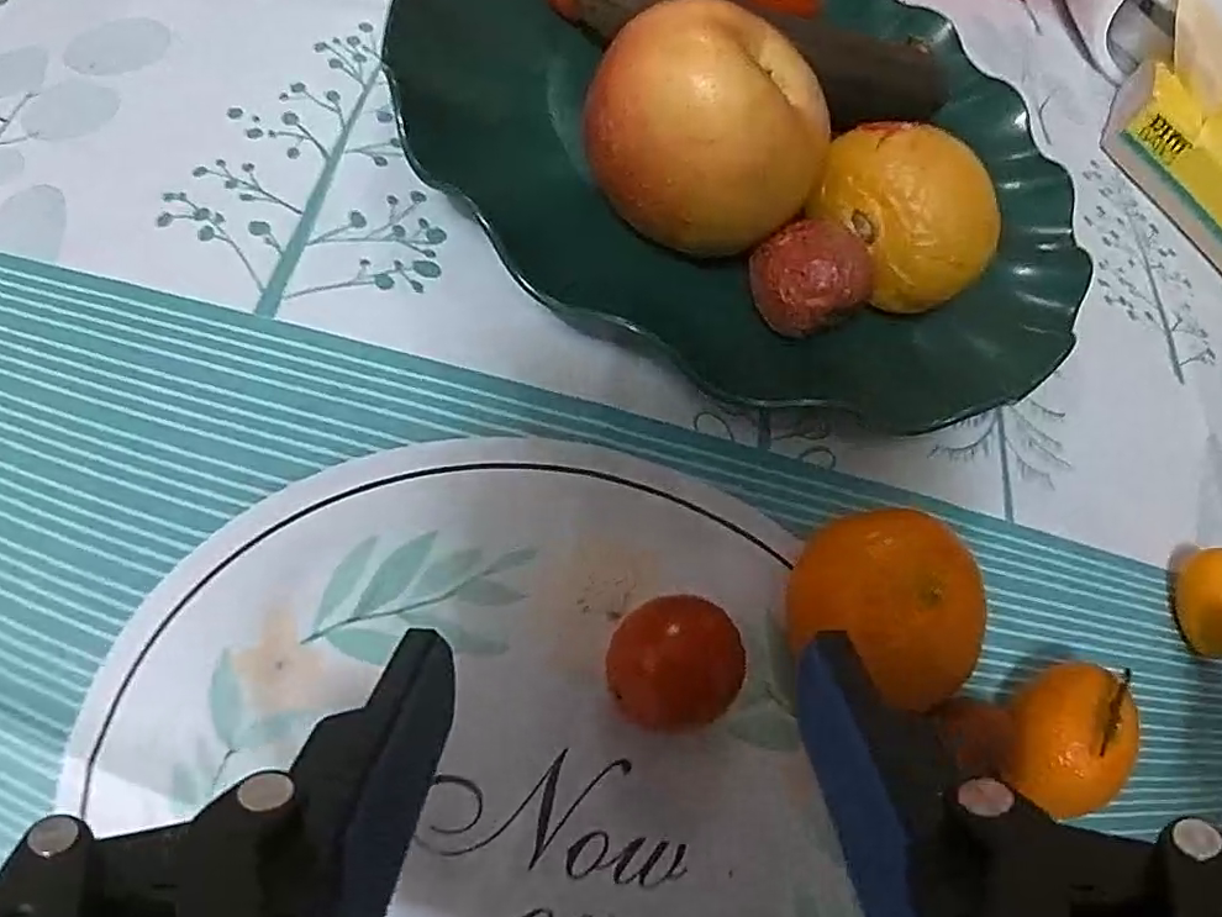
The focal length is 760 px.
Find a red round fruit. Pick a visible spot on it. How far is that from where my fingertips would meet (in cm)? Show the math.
Where the fingertips would meet: pixel (613, 655), depth ≈ 13.1 cm
Red round fruit: pixel (677, 660), depth ≈ 13.7 cm
Ahead = object depth − fingertip depth = 13.7 − 13.1 = 0.6 cm
Right of the fingertips ≈ 1.2 cm
Down from the fingertips ≈ 0.3 cm
Total distance = √(ahead² + right² + down²) = √(0.6² + 1.2² + 0.3²) = 1.4 cm
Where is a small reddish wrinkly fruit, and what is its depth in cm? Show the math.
Location: (806, 277)
Edge pixels: (783, 229), (835, 319)
Size in pixels = √((835 − 783)² + (319 − 229)²) = 104 px
Physical size ≈ 2.5 cm
Distance from the camera = focal length × physical size ÷ size in pixels = 760 × 2.5 ÷ 104 = 18.3 cm
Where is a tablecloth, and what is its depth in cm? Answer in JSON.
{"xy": [1, 359], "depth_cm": 14.5}
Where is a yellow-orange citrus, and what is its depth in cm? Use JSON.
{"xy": [916, 220], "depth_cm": 17.5}
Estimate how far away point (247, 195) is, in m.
0.180
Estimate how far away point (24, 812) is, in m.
0.110
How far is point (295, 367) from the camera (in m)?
0.165
